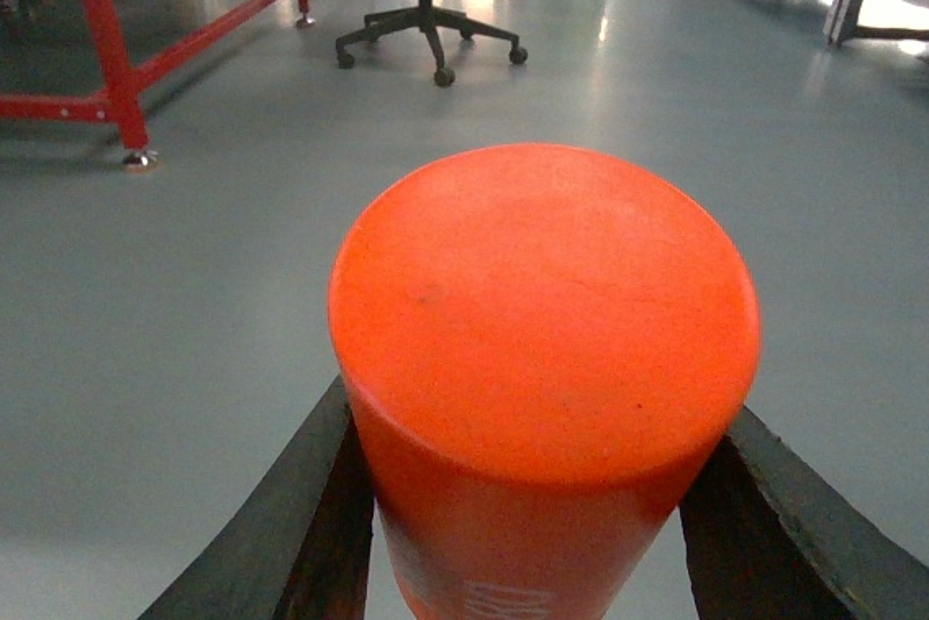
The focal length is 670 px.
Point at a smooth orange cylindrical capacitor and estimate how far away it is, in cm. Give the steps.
Location: (546, 327)
Endpoints: (357, 431), (759, 325)
Apparent size = √((759 - 357)² + (431 - 325)²) = 416 px
Physical size ≈ 4.3 cm
Depth = focal length · physical size / apparent size = 670 · 4.3 / 416 = 6.9 cm
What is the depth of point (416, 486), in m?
0.068
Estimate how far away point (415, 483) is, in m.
0.067
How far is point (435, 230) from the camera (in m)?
0.073
